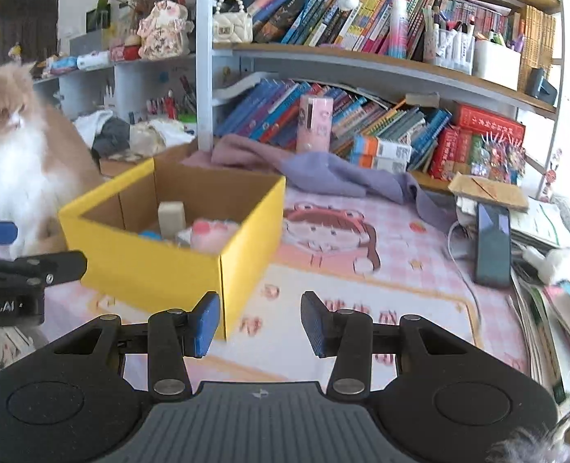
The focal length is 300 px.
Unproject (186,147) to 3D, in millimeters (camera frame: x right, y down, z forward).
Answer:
(-283, -246, 830)

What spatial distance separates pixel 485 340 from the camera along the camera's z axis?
332 mm

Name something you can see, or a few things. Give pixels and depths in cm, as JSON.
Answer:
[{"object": "dark phone", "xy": [493, 240], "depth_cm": 45.6}]

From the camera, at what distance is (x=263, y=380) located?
11.21 inches

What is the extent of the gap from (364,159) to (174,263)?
58.5 centimetres

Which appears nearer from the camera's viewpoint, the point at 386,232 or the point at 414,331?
the point at 414,331

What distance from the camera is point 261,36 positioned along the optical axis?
27.36 inches

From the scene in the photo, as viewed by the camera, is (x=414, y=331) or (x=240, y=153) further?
(x=240, y=153)

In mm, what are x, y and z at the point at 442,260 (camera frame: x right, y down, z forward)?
(285, 52, 494)

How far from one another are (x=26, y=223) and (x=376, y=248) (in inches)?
23.36

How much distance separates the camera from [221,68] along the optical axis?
0.807 metres

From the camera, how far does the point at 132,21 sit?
2.867 ft

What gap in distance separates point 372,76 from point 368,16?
20.8cm

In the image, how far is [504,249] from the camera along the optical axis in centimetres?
44.3

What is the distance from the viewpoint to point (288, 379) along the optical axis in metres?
0.288

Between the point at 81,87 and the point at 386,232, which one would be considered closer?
the point at 386,232

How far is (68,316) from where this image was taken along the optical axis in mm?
319

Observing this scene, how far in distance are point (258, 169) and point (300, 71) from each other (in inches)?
15.41
